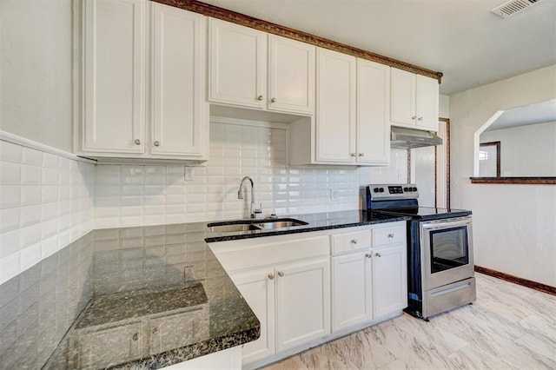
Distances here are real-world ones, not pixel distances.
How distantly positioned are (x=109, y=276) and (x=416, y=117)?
2.84 meters

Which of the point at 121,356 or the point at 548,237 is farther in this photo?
the point at 548,237

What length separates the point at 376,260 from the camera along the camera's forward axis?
211 centimetres

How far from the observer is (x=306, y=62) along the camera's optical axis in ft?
6.83

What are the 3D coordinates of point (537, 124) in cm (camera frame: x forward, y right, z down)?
(475, 480, -112)

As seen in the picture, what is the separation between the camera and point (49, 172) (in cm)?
111

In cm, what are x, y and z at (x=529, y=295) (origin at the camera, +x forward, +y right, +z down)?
(271, 265, 117)

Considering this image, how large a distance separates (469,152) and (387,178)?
146 cm

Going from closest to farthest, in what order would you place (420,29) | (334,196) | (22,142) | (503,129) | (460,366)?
(22,142), (460,366), (420,29), (334,196), (503,129)

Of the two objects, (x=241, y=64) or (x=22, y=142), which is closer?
(x=22, y=142)

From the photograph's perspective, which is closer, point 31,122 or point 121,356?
point 121,356

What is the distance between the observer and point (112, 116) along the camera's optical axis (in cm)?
151

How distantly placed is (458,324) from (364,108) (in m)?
2.03

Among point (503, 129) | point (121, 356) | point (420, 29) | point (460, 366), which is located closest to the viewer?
point (121, 356)

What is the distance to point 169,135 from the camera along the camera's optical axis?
1640mm

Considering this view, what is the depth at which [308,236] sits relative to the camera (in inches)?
70.6

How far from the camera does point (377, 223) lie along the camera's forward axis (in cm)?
210

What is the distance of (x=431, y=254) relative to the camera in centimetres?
225

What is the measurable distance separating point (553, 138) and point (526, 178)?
2.64 metres

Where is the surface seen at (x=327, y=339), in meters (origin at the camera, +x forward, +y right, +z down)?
(1.94, 0.38, 1.16)

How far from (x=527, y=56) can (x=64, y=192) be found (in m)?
3.99

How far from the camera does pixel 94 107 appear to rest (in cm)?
147

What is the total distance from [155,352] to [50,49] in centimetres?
141
